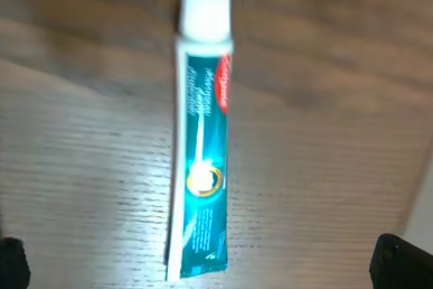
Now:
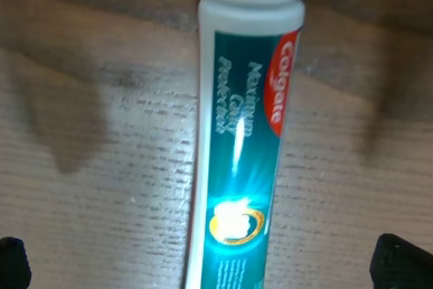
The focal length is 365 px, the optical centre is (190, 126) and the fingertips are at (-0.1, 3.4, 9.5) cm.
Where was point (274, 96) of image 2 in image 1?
[221, 91]
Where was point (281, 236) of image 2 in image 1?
[235, 199]
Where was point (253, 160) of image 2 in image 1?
[211, 132]
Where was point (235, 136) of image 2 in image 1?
[200, 116]
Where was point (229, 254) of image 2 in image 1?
[201, 204]
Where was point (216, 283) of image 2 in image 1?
[193, 232]
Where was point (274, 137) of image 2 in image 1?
[224, 116]
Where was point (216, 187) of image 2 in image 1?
[191, 152]
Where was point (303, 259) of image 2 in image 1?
[253, 216]
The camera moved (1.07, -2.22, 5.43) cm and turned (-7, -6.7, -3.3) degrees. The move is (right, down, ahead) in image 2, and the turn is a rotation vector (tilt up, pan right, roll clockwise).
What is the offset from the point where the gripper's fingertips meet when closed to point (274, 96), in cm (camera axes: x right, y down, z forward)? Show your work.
Same point in image 1: (221, 91)
Lens distortion: small
With the camera's turn undone = (221, 91) rotated by (7, 6.7, 3.3) degrees = (269, 47)
Parallax in y = 47 - 96 = -49 px
Pixels from centre = 47 - 126 = -79 px
Depth = (focal length * move down - pixels from centre * move ahead) / parallax = (365 * (-2.22) - (-79) * 5.43) / (-49) = (-810.3 - (-428.97)) / (-49) = -381.33 / (-49) = 7.8 cm
Right of the camera = (x - centre x) * depth / focal length = (274 - 190) * 7.8 / 365 = 1.8 cm
Down from the camera = (y - centre y) * depth / focal length = (96 - 126) * 7.8 / 365 = -0.6 cm
From the fingertips = (right, down, depth) - fingertips = (1.8, -0.6, 7.8) - (-0.1, 3.4, 9.5) = (1.9, -4.0, -1.7) cm
If I closed now, would that point be between the fingertips? no
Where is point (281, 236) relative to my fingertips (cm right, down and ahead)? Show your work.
Same point in image 1: (235, 199)
Lens distortion: small
With the camera's turn undone = (235, 199) rotated by (7, 6.7, 3.3) degrees = (275, 158)
Parallax in y = 158 - 236 = -78 px
Pixels from centre = 158 - 126 = 32 px
Depth = (focal length * move down - pixels from centre * move ahead) / parallax = (365 * (-2.22) - 32 * 5.43) / (-78) = (-810.3 - 173.76) / (-78) = -984.06 / (-78) = 12.6 cm
Right of the camera = (x - centre x) * depth / focal length = (281 - 190) * 12.6 / 365 = 3.1 cm
Down from the camera = (y - centre y) * depth / focal length = (236 - 126) * 12.6 / 365 = 3.8 cm
From the fingertips = (right, down, depth) - fingertips = (3.1, 3.8, 12.6) - (-0.1, 3.4, 9.5) = (3.2, 0.4, 3.1) cm
If I closed now, would that point be between the fingertips? no
